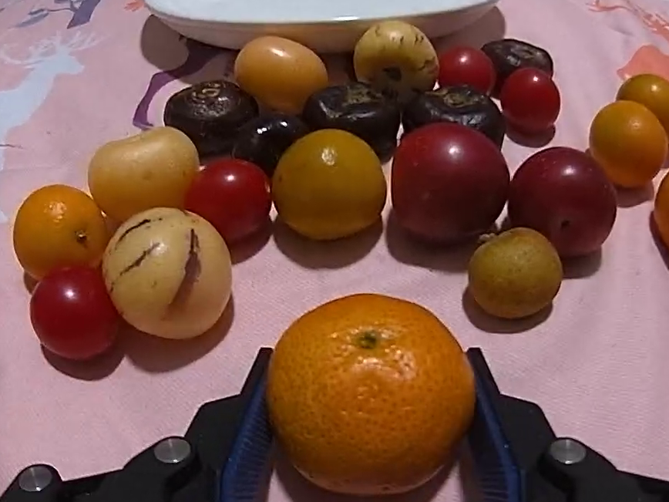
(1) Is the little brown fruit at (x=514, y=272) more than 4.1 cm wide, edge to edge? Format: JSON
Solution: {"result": false}
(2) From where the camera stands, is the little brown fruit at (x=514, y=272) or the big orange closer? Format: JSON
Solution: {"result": "big orange"}
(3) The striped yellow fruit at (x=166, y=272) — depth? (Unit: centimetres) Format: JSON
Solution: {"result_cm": 11.8}
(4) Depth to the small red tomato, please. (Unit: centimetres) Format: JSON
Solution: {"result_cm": 11.7}
